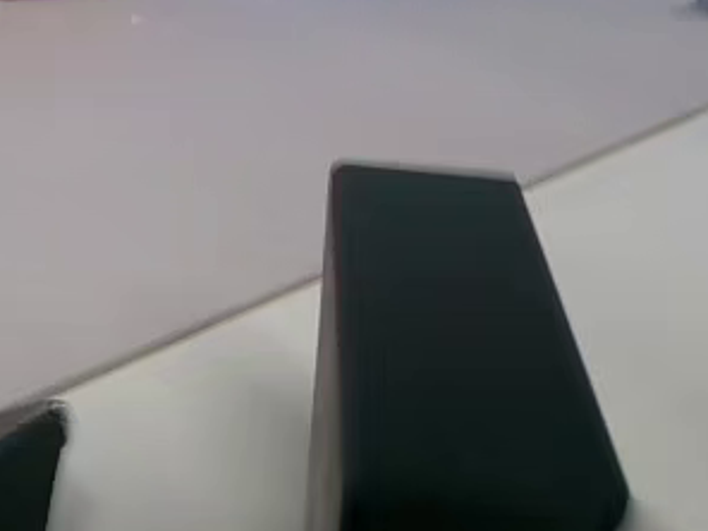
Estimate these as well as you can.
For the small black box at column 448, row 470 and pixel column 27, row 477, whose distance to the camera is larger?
pixel column 27, row 477
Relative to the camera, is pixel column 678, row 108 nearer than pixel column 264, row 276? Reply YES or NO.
NO.
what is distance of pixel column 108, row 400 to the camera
Somewhere near 5.7 inches.
